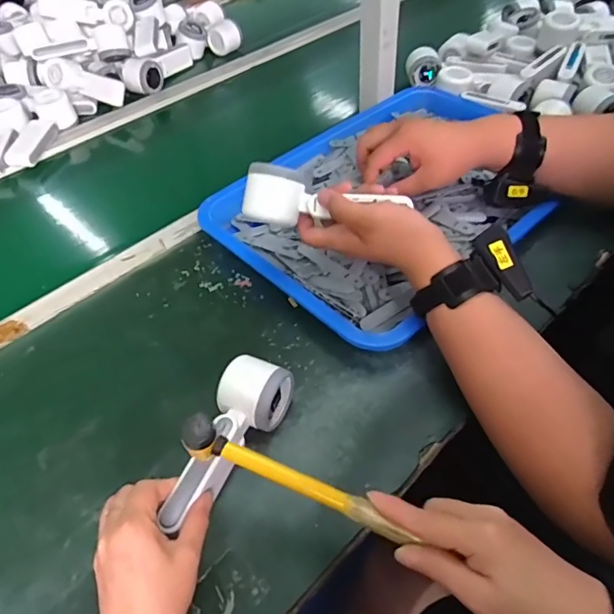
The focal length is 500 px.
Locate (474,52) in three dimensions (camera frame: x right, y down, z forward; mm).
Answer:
(288, -438, 860)

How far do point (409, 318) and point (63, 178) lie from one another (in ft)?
5.173

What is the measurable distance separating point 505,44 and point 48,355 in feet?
2.956

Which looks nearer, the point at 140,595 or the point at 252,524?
the point at 140,595

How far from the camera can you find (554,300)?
0.561 meters

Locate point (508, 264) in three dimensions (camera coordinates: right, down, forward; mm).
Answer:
(180, -38, 448)

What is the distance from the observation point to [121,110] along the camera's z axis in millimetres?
888

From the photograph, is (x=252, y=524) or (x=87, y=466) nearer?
(x=252, y=524)

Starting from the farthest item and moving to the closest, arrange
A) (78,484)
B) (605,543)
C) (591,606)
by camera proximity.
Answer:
(78,484)
(605,543)
(591,606)

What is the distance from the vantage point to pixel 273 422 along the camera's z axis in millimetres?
464

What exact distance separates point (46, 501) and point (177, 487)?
5.45 inches

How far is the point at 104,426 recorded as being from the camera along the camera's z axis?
48.6cm

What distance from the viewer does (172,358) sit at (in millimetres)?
537

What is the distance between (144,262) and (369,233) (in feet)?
1.037

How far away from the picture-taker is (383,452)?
1.488ft

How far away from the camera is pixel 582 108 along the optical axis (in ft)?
2.485

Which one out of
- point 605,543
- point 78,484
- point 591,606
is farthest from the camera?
point 78,484

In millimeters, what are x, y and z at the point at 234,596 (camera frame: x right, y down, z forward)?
(-56, 223, 383)

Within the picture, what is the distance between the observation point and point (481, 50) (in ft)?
2.783

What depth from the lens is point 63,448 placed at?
47.0 centimetres

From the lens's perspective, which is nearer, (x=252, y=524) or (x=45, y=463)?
(x=252, y=524)

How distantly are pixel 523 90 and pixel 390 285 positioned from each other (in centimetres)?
46.0

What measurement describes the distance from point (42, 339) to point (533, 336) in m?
0.509
